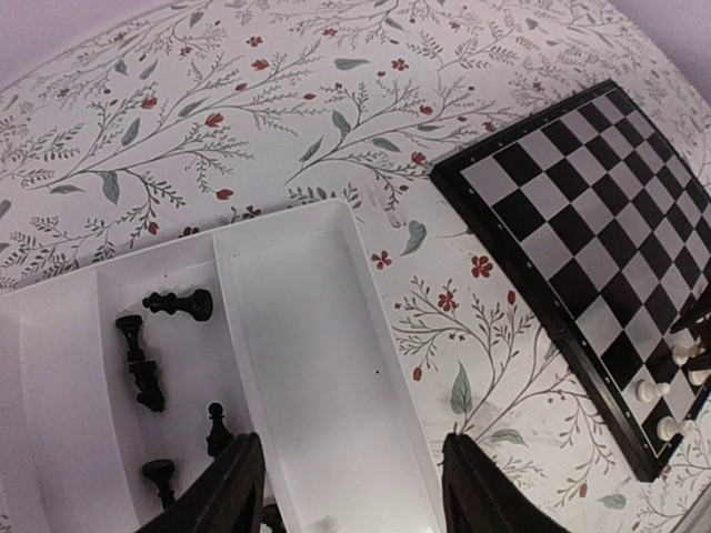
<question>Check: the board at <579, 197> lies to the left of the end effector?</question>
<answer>No</answer>
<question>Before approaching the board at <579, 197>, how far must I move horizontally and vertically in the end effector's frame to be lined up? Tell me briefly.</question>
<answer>The gripper should go 17.4 cm right and 2.2 cm up.</answer>
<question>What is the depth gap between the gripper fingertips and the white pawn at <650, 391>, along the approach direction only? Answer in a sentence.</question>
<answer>Looking down the gripper's axis, the fingertips are behind the white pawn at <650, 391> by 7.3 cm.</answer>
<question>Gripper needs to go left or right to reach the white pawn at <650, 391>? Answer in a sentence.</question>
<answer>Relative to my fingers, the white pawn at <650, 391> is on my right.</answer>
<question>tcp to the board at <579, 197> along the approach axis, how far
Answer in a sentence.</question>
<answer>The axial distance from the jaws to the board at <579, 197> is 18.8 cm.</answer>
